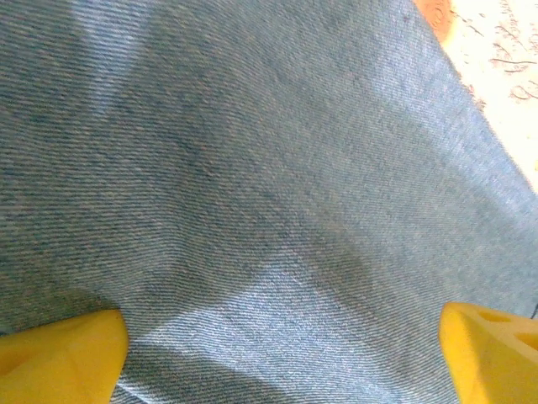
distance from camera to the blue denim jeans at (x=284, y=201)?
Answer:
about 0.116 metres
